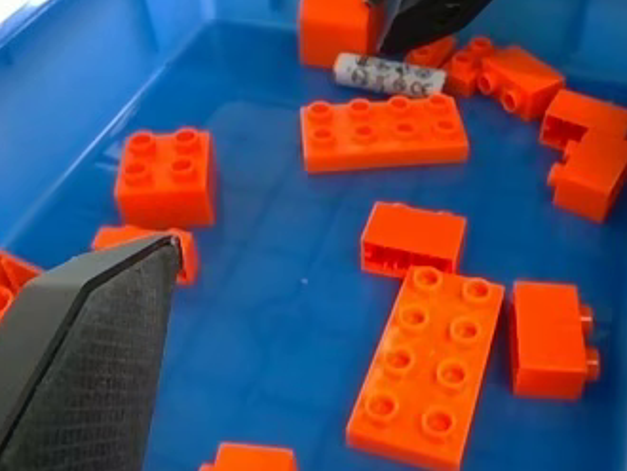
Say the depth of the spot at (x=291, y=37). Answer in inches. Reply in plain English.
13.7 in from the camera.
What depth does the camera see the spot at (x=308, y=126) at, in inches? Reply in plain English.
Depth: 11.3 in.
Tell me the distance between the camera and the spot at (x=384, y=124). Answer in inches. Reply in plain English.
About 11.1 in from the camera.
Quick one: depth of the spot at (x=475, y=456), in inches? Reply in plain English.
Depth: 7.9 in.
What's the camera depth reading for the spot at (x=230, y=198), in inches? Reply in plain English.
11.0 in, roughly.
